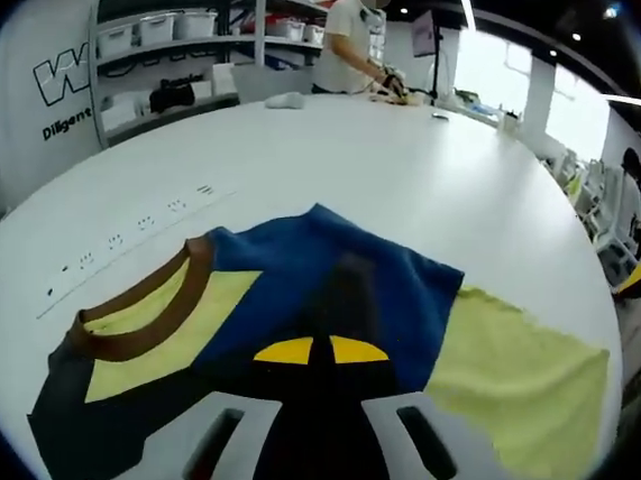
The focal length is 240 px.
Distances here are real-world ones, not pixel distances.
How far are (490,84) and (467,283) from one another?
5.576m

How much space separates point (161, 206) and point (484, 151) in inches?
29.21

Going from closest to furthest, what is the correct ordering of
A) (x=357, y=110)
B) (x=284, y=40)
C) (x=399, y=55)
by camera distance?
(x=357, y=110) → (x=284, y=40) → (x=399, y=55)

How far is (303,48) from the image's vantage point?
8.158ft

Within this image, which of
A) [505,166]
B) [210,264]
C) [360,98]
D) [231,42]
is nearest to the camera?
[210,264]

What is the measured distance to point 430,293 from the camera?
154 millimetres

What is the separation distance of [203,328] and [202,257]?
6.1 centimetres

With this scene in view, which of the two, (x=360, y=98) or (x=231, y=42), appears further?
(x=231, y=42)

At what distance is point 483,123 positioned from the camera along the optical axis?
3.753 ft

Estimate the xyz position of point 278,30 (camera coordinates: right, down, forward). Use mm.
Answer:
(-429, -2265, 1808)

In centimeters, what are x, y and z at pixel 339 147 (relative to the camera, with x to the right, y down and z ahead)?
(3.4, -16.2, 39.6)

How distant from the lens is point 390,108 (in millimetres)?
886

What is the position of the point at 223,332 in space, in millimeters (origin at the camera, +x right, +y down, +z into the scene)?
(-57, 56, 126)

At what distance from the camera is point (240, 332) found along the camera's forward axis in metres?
0.127

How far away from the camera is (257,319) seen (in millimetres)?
135

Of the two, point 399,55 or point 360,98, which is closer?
point 360,98

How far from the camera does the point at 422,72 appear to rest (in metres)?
3.638

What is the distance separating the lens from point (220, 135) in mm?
456

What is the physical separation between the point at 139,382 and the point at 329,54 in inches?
60.82

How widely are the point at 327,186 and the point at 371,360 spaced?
0.737 ft

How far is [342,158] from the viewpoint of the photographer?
0.351m

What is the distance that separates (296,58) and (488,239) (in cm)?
352.9
